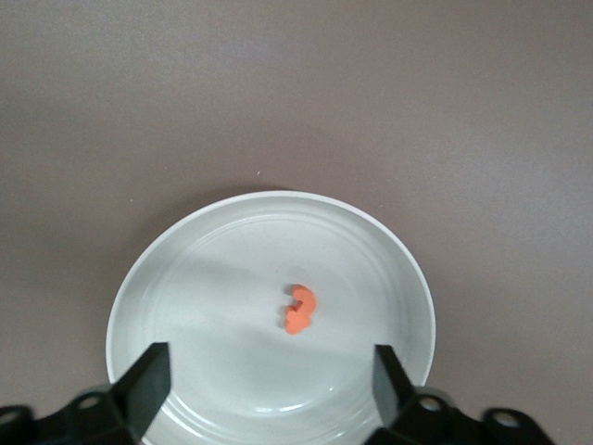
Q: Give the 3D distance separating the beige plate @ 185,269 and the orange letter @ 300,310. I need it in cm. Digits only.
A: 7.6
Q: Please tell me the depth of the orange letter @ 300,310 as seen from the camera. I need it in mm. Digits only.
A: 228
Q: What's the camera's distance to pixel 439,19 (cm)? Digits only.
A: 21.2
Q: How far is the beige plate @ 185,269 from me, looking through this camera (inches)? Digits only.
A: 8.5
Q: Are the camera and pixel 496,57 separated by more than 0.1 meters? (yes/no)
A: yes
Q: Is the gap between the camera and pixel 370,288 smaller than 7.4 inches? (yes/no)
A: no
